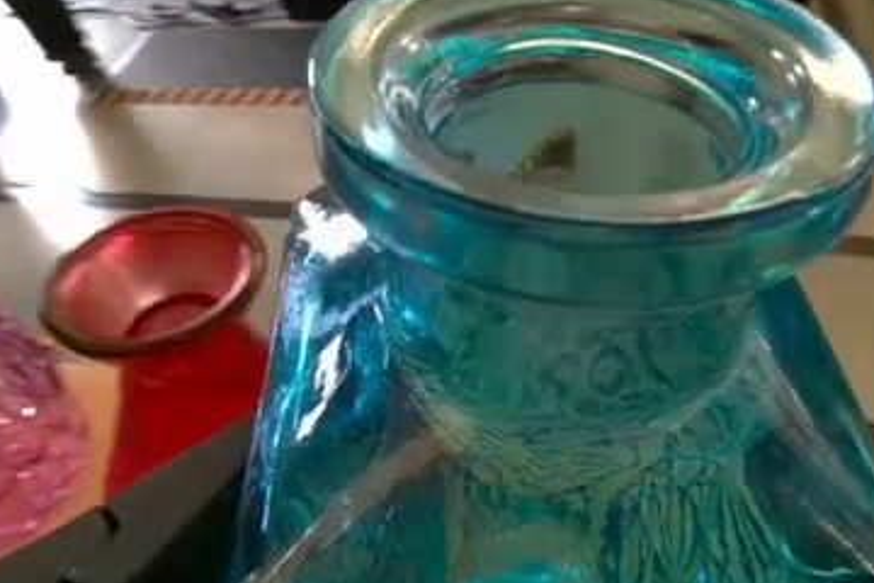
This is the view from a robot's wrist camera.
**If the image were mistakenly rotated a full 360 degrees, which side of centre would the red vase at [149, 290] land on, left or right?**
Left

**If one person said the red vase at [149, 290] is left of the blue vase at [581, 542] and another said the blue vase at [581, 542] is left of the red vase at [149, 290], which claim would be wrong, the first claim or the second claim?**
The second claim

**If the items were numbered upward starting from the bottom of the picture, which of the red vase at [149, 290] or the blue vase at [581, 542] gets the smaller number?**
The blue vase

**Suppose you skip the red vase at [149, 290] except when it is farther from the camera than the blue vase at [581, 542]. Do you skip the red vase at [149, 290]?**
No

**In a coordinate system for this image where y increases upward, would the red vase at [149, 290] get a lower y value than the blue vase at [581, 542]?**
No

